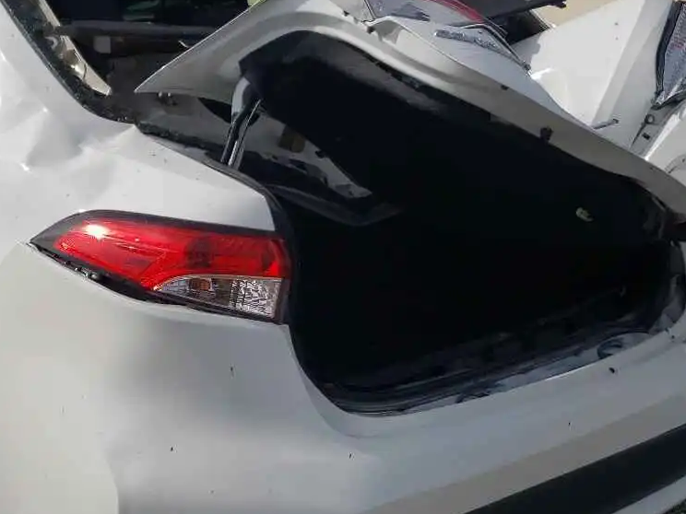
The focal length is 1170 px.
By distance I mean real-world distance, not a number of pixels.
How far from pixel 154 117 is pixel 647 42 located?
103 centimetres

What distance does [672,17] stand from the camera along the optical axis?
259 cm

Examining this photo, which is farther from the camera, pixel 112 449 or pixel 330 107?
pixel 330 107

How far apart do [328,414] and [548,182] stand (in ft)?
2.50

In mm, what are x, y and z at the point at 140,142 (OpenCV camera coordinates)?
(-368, -209, 2112)

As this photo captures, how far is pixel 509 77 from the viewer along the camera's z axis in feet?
6.48

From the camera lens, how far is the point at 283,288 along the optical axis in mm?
1956

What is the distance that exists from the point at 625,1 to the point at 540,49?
0.24 m

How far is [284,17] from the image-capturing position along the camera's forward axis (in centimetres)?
201

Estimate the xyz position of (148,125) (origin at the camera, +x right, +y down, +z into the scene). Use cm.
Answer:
(-37, -25, 220)

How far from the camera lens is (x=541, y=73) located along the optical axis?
266 cm

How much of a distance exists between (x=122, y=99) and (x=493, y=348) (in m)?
0.91

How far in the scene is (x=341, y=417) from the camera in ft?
6.63

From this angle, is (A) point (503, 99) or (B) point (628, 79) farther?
(B) point (628, 79)

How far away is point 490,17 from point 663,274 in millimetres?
755

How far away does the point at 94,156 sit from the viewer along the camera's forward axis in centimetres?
208

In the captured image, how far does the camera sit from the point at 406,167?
2509 millimetres

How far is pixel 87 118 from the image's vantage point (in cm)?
217

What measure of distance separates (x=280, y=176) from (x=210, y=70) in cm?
45

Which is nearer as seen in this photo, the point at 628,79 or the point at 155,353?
the point at 155,353

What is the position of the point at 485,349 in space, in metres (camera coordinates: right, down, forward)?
(0.29, 0.19, 2.46)
